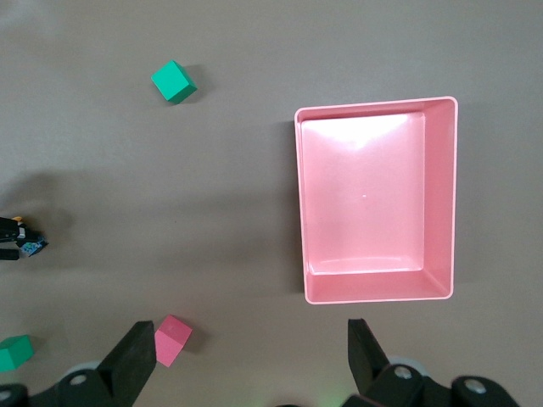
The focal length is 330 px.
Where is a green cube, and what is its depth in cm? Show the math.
Location: (172, 80)
Opposite edges: (161, 92), (186, 73)
Size in the image = √((186 − 161)² + (92 − 73)²) = 31 px
Real size ≈ 5.4 cm
Distance from the camera = focal length × real size / size in the image = 330 × 5.4 / 31 = 57.5 cm
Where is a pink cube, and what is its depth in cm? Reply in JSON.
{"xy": [172, 334], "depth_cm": 64.5}
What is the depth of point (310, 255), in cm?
64.7
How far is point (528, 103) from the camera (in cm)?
56.5
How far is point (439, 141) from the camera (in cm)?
54.5
